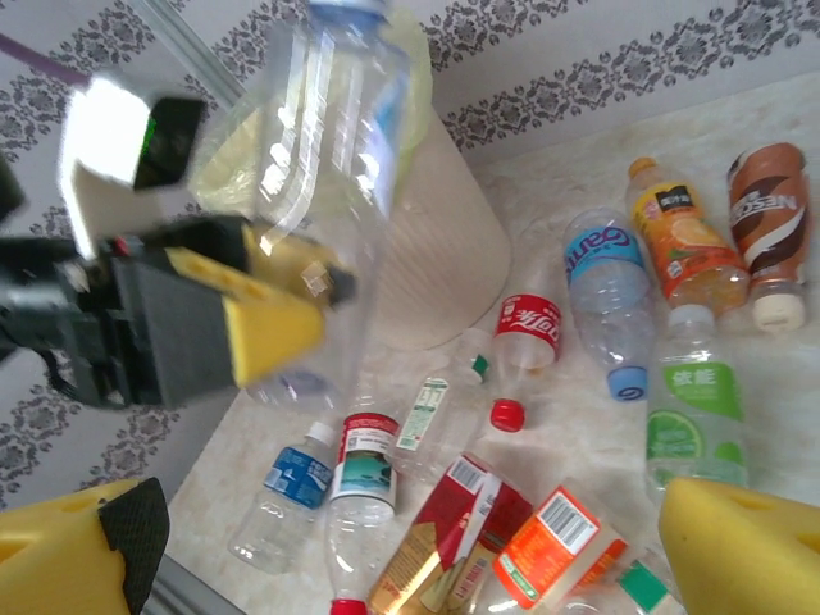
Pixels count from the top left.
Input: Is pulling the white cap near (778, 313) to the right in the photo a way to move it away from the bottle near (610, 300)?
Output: Yes.
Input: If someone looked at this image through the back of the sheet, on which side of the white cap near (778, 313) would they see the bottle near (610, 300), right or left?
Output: Right.
